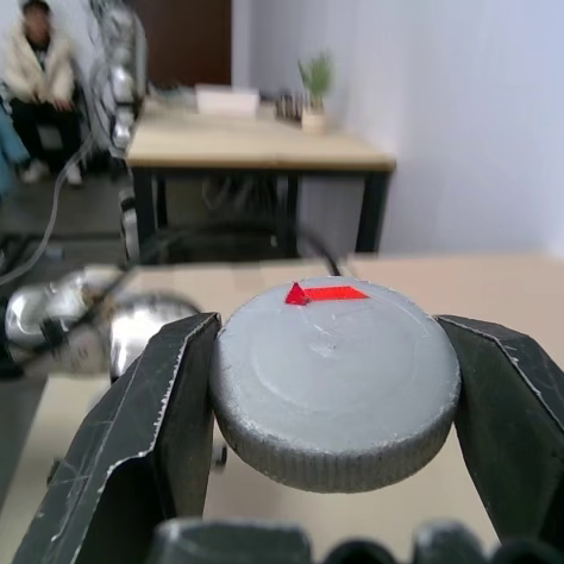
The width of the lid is 4.5 centimeters.
